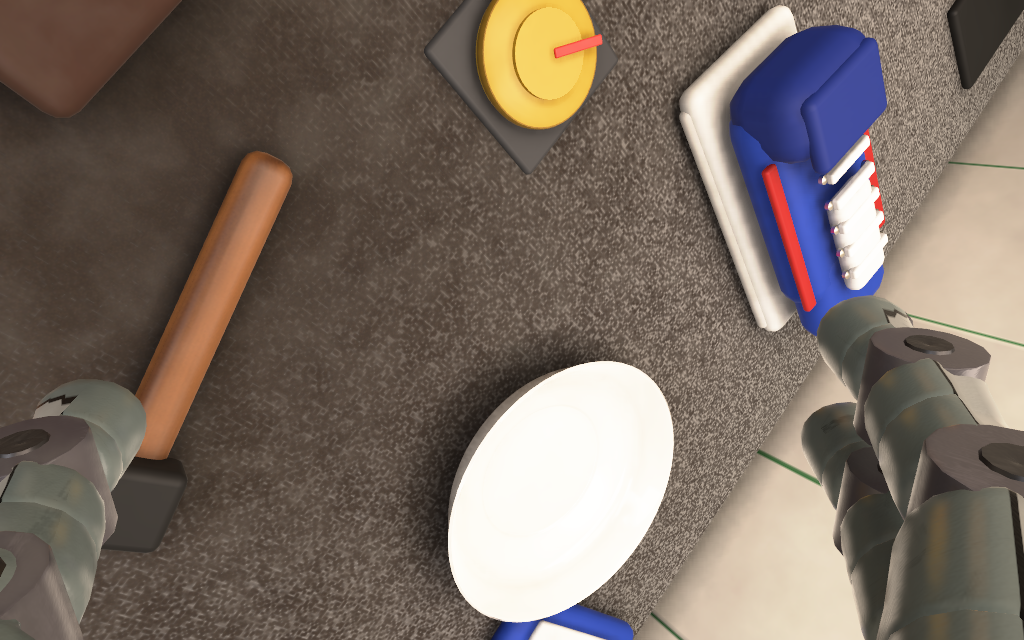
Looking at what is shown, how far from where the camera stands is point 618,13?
1.884 feet

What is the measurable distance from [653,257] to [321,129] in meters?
0.373

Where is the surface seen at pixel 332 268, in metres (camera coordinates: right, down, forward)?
(-0.138, -0.039, 0.493)

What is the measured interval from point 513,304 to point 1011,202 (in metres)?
0.881

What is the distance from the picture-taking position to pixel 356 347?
0.523 meters

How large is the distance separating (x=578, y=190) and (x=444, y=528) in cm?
35.1

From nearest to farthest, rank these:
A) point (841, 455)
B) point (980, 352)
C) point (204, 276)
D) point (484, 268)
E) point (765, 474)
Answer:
point (980, 352)
point (841, 455)
point (204, 276)
point (484, 268)
point (765, 474)

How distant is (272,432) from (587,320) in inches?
12.57

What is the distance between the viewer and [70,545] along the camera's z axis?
0.085 meters

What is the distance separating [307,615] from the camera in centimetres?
57.0

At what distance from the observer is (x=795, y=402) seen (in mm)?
1024

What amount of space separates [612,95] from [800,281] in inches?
11.76

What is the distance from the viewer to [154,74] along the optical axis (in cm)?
39.6

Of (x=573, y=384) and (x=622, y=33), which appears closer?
(x=622, y=33)

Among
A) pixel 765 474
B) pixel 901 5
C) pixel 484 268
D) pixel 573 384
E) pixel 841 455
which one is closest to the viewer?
pixel 841 455

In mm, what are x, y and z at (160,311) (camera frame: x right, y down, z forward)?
(-237, -6, 435)

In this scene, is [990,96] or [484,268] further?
[990,96]

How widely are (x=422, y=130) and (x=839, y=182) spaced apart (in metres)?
0.452

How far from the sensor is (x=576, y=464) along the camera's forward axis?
70.1 cm

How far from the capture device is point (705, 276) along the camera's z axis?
74.5 centimetres

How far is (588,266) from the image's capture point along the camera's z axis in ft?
2.098

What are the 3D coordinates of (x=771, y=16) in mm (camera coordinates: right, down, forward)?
(264, -308, 654)

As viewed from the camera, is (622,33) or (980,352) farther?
(622,33)
